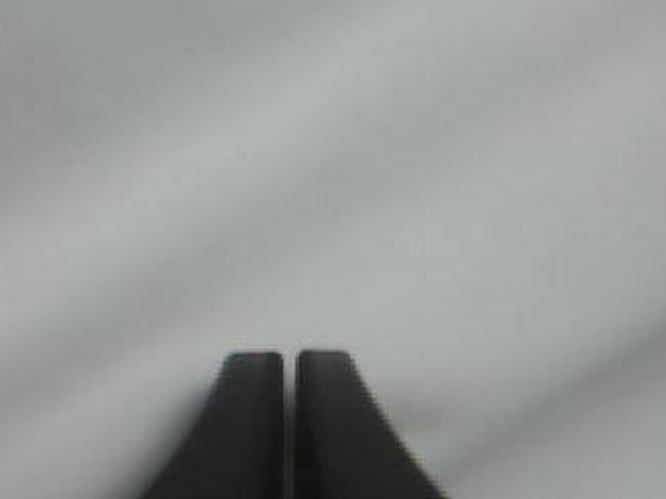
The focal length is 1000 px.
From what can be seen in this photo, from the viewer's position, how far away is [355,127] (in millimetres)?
145

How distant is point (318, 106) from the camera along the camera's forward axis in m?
0.14

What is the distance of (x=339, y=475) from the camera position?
9.0 centimetres

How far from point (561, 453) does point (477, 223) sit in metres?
0.04

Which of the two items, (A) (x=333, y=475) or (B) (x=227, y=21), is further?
(B) (x=227, y=21)

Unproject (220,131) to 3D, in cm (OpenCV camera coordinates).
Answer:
(-1.6, -1.6, 13.8)

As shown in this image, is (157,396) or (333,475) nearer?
(333,475)

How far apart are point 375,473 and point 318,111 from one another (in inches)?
2.62

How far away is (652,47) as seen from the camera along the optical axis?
0.552 feet

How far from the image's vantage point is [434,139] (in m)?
0.15

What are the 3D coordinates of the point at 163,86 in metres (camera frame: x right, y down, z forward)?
(-0.023, -0.022, 0.136)

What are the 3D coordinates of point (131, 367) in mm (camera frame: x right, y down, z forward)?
(-26, 15, 130)

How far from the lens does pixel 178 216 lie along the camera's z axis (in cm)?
13.4

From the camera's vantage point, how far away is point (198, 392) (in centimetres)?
13.4

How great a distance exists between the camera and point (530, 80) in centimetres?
15.8

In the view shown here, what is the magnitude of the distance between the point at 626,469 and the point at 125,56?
9.7 centimetres

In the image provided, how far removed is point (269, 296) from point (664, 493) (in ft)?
0.23

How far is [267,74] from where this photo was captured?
0.465ft

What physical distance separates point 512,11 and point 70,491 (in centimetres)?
9.6
